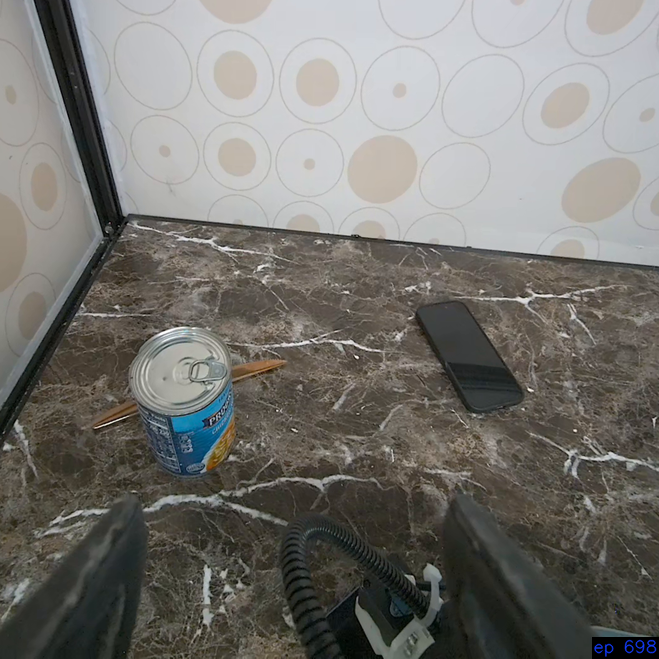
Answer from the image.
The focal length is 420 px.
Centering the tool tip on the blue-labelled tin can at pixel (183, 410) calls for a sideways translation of 82mm to the left.
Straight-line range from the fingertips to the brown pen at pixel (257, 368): 402mm.
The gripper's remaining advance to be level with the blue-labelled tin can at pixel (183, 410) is 194mm.
